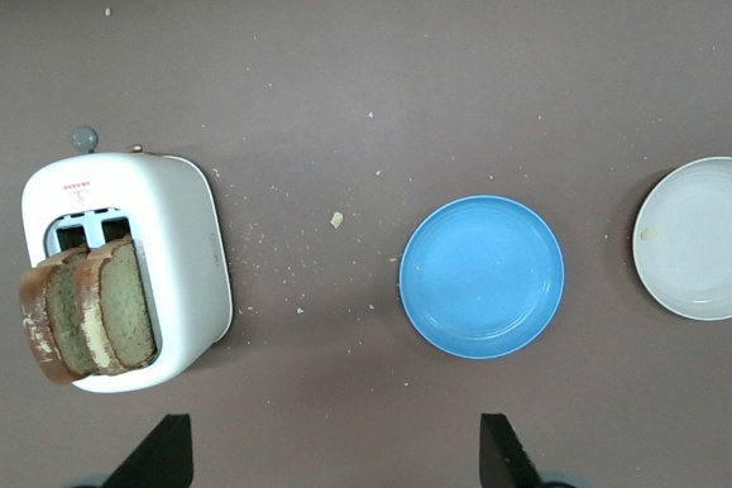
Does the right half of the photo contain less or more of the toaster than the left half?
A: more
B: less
B
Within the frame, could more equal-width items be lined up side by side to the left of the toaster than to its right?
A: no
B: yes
A
